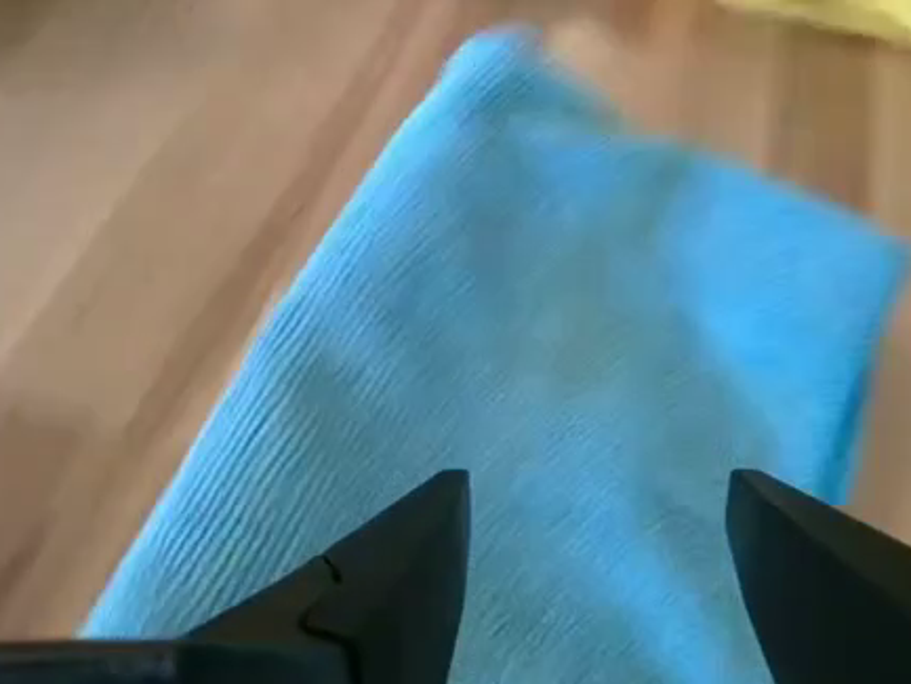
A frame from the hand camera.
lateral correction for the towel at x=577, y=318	0.2 centimeters to the left
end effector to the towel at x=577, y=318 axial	9.2 centimeters
